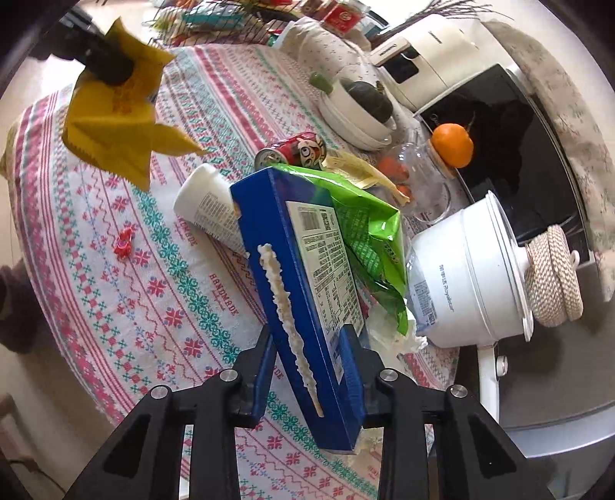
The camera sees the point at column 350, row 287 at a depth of 16 cm.
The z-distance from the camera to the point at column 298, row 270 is 9 cm.
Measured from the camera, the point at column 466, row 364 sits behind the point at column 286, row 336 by 38 cm.
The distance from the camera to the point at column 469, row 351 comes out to 49 cm.
